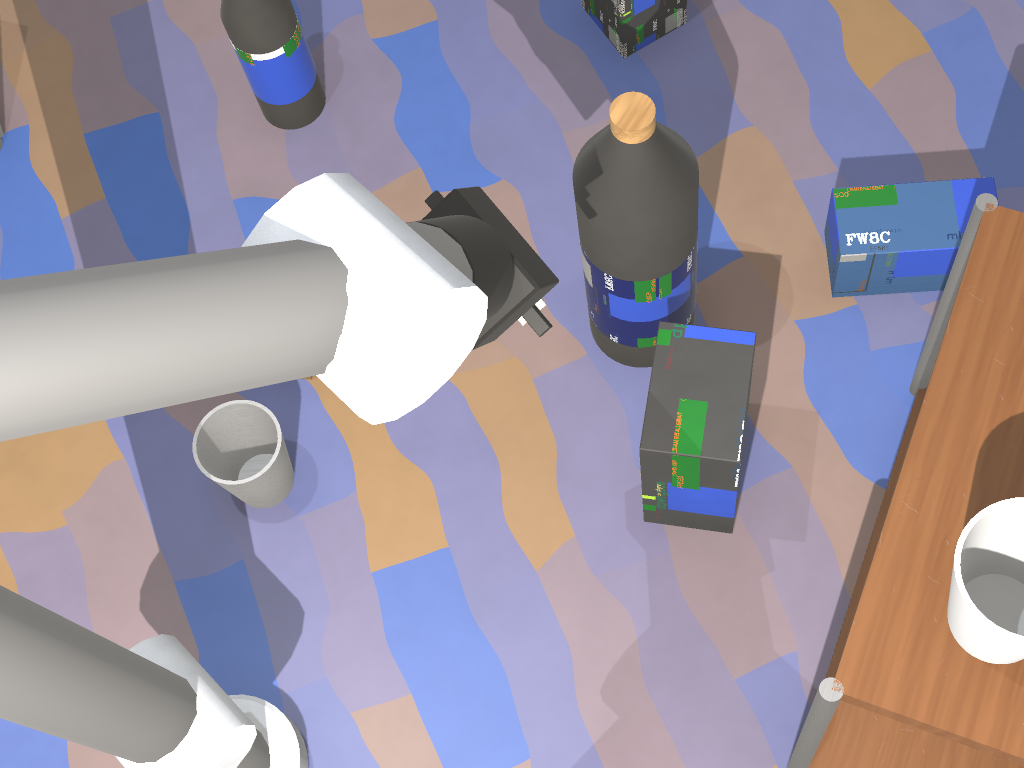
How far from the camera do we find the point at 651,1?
1325 mm

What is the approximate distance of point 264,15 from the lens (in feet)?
4.079

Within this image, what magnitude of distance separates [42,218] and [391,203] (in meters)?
0.319

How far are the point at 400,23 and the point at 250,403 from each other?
0.435 metres

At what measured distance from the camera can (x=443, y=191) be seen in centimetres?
133.9

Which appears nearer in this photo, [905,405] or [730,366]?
[730,366]

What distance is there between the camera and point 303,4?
56.55 inches

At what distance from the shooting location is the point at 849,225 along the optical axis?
1.204 metres

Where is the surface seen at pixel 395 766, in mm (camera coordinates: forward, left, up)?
(1143, 88, -288)

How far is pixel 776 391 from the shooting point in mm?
1233

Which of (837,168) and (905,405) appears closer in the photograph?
(905,405)

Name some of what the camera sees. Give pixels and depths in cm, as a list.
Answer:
- bottle (637,229): 104.1 cm

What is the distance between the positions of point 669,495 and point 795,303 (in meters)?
0.231

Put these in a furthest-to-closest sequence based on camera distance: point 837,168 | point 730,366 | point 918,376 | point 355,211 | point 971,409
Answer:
point 837,168
point 918,376
point 730,366
point 971,409
point 355,211

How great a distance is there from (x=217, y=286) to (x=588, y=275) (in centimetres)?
58.3

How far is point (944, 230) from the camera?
1194mm

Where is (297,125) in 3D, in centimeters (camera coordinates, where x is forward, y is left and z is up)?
(137.6, 19.4, 23.4)

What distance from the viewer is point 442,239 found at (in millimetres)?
722
